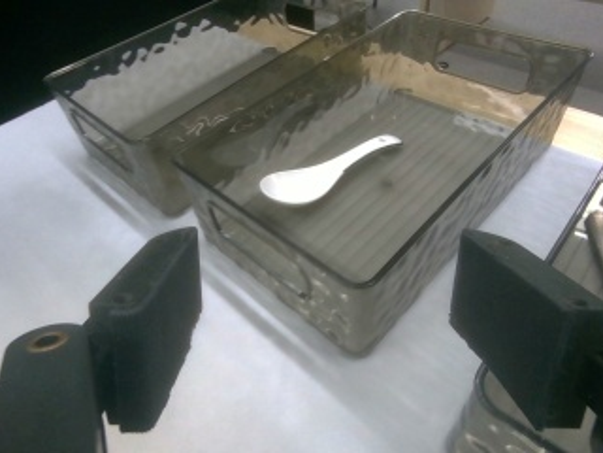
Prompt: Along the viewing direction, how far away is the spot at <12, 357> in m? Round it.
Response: 0.06 meters.

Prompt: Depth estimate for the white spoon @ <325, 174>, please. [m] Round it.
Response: 0.32 meters.

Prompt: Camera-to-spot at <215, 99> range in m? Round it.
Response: 0.30 meters.

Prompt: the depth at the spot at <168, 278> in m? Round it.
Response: 0.08 meters.

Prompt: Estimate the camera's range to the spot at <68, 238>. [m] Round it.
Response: 0.32 meters.

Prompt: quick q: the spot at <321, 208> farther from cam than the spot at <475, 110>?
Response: No.

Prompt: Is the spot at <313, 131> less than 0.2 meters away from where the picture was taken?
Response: No.

